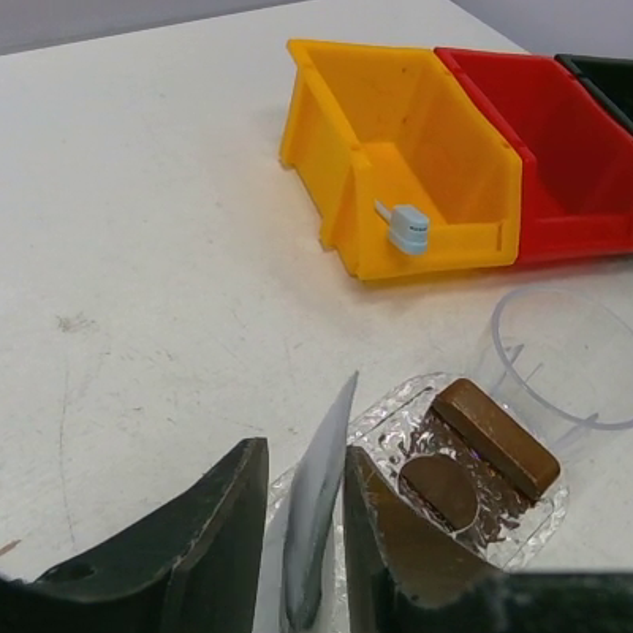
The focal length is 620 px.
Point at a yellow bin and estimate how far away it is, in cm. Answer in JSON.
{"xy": [383, 128], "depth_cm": 50.7}
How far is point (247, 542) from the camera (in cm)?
11.8
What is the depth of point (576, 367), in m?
0.33
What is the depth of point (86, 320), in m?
0.35
